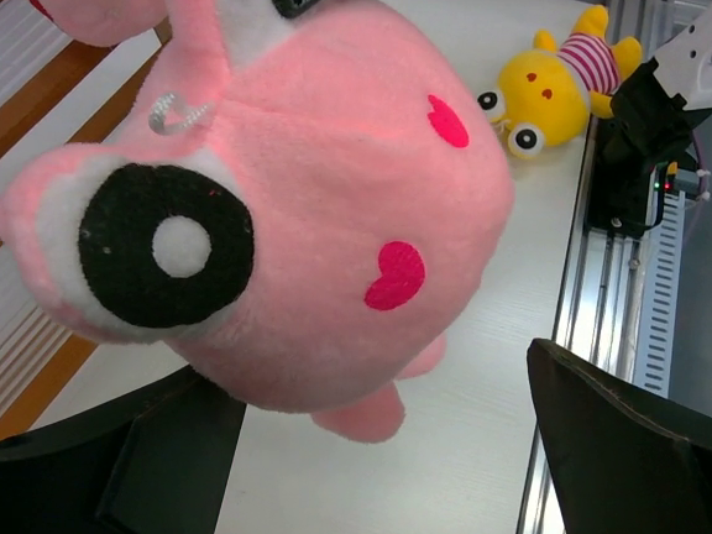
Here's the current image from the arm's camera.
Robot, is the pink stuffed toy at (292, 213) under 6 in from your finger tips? yes
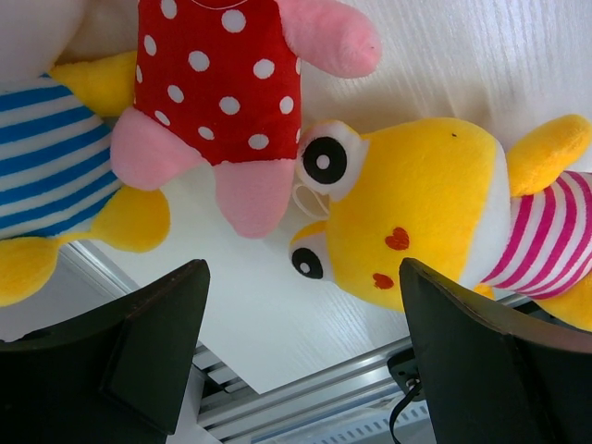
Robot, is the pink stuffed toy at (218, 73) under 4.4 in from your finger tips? yes
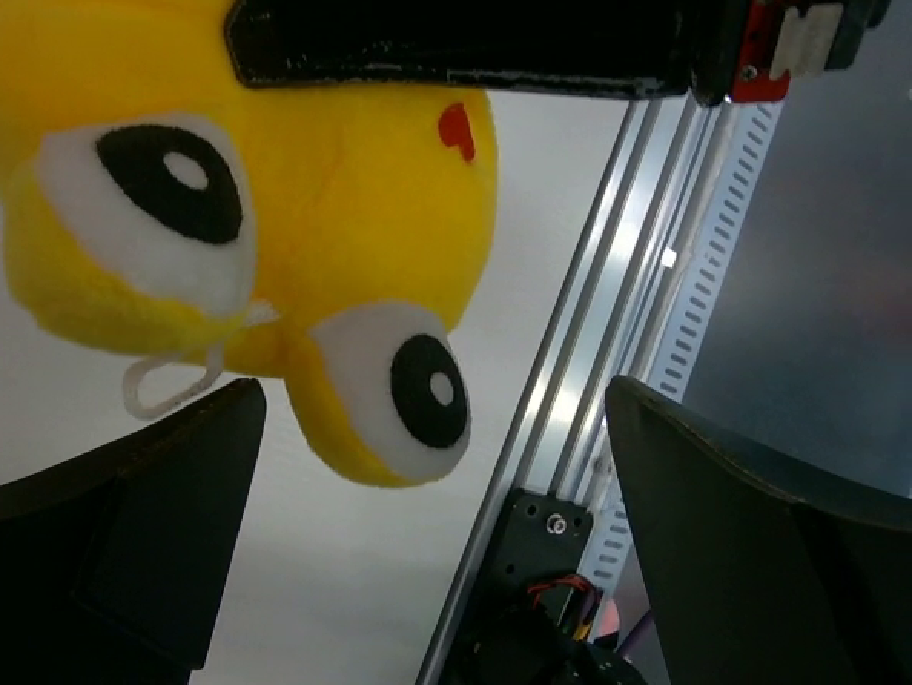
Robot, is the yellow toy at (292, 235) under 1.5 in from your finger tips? no
